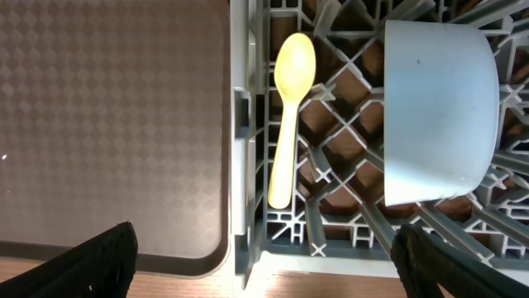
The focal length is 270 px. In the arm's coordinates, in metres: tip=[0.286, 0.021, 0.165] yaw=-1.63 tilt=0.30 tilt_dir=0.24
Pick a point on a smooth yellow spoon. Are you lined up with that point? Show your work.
Smooth yellow spoon: at (294, 74)
Going straight down, the gripper lands at: (278, 163)
Offset right in the image ~ 0.013 m
Offset up in the image ~ 0.076 m
Image right, in the arm's axes = (cos(yaw), sin(yaw)) = (cos(-1.63), sin(-1.63)) = (-0.059, -0.998)
Image up, in the arm's axes = (-sin(yaw), cos(yaw)) = (0.998, -0.059)
Move = offset right * image right + offset up * image up = 0.013 * (-0.059, -0.998) + 0.076 * (0.998, -0.059) = (0.075, -0.017) m
Goal = tip + move = (0.286, 0.021) + (0.075, -0.017) = (0.361, 0.004) m
Distance to move = sqrt(0.075**2 + (-0.017)**2) = 0.077 m
Lined up (within 0.02 m)? 0.077 >= 0.02, so no
